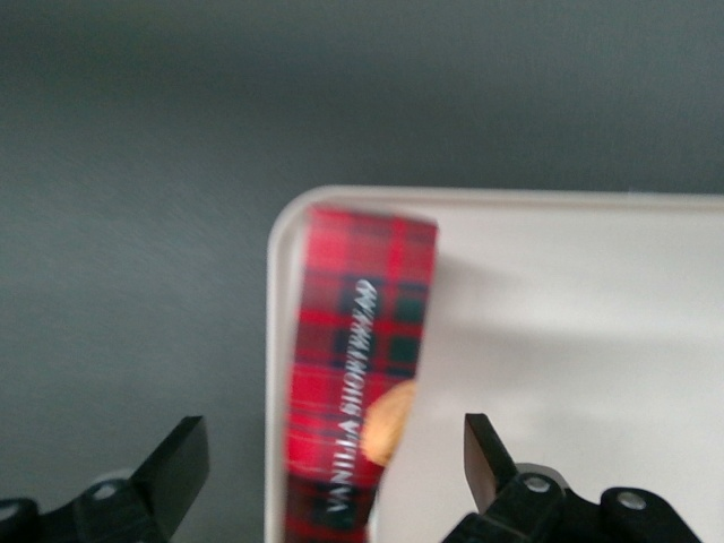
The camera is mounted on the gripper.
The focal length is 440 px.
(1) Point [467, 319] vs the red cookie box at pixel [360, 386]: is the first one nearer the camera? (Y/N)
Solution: N
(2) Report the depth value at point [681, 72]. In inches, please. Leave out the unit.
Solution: 9.5
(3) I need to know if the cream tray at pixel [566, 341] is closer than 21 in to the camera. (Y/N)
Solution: Y
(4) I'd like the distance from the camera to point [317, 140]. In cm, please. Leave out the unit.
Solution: 23.6
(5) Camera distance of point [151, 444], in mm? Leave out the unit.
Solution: 233
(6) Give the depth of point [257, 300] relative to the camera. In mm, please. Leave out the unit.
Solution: 235
